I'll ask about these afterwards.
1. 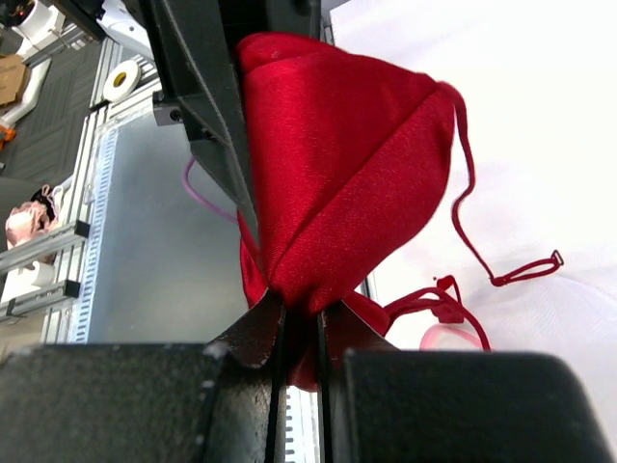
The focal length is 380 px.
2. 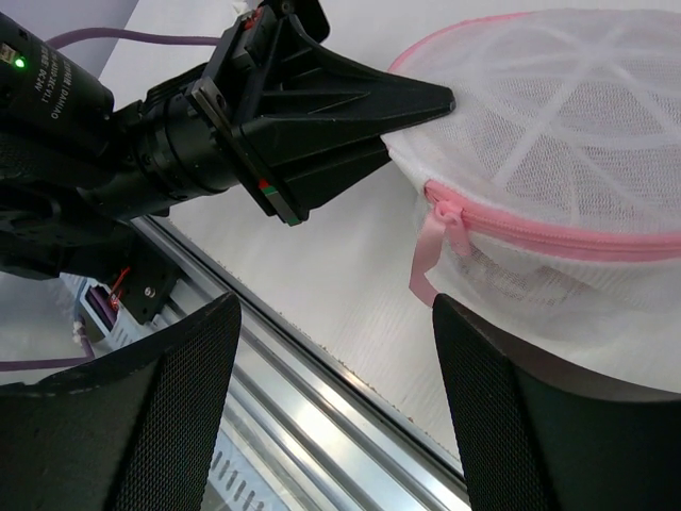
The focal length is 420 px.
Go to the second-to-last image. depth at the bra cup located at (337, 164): 10.3 cm
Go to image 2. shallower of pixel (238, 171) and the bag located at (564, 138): The bag located at (564, 138)
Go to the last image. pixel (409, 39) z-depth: 33.5 cm
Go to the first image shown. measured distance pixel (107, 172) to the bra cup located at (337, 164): 77.3 cm
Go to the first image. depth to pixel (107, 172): 74.9 cm
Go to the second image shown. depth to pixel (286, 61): 20.0 cm
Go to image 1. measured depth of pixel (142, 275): 59.8 cm
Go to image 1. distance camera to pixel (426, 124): 10.5 cm
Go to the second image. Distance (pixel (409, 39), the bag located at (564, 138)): 23.3 cm
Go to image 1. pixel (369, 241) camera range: 10.3 cm
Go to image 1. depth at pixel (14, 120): 299.0 cm
